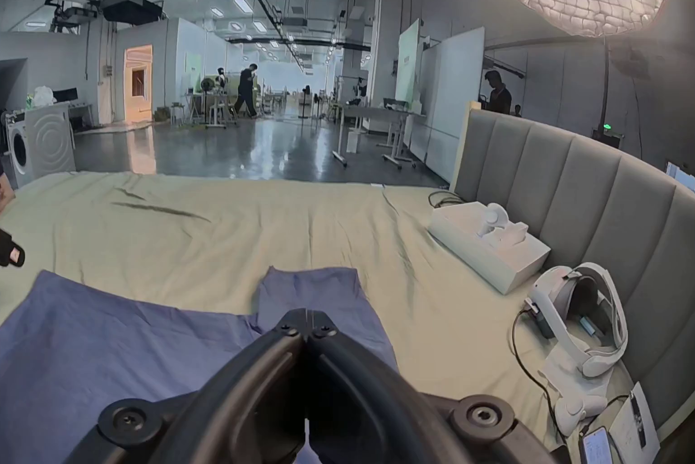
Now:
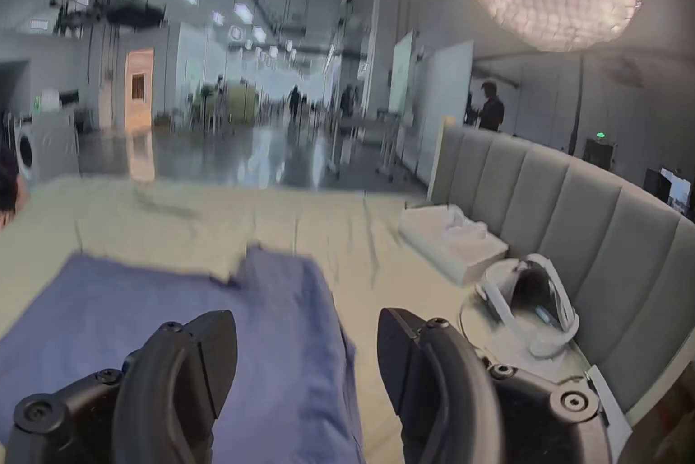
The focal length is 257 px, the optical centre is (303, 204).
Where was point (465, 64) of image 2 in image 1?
[477, 51]
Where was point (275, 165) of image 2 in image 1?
[278, 156]
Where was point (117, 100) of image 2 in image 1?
[116, 95]
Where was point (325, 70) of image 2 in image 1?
[327, 61]
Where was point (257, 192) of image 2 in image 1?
[262, 187]
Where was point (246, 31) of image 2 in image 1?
[246, 24]
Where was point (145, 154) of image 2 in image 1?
[146, 147]
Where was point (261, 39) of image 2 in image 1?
[262, 31]
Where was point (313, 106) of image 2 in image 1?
[316, 97]
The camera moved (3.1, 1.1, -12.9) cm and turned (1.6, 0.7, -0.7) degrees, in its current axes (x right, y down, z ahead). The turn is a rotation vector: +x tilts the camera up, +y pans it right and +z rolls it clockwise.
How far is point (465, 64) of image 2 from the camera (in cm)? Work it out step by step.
Same point in image 1: (477, 51)
Lens distortion: too large to triangulate
Estimated depth ~ 211.2 cm
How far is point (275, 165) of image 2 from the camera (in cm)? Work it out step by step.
Same point in image 1: (278, 156)
Lens distortion: small
With the camera's turn undone = (278, 156) rotated by (-1.6, -0.7, 0.7) degrees = (275, 163)
Disparity in y = 163 - 165 = -2 px, too small to triangulate
Estimated depth ~ 355.2 cm
